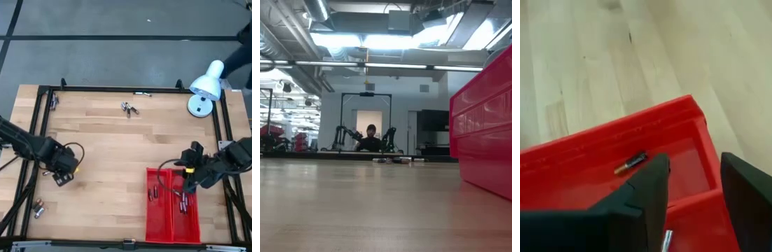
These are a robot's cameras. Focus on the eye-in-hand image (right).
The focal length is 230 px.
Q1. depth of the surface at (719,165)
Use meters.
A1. around 0.253 m

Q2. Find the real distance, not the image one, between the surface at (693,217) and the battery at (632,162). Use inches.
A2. around 4.2 in

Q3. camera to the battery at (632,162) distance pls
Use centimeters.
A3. around 31.4 cm

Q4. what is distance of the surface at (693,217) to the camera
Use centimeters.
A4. around 28.5 cm

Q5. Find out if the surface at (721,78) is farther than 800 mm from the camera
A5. no

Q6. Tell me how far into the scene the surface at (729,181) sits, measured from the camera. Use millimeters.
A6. around 88 mm

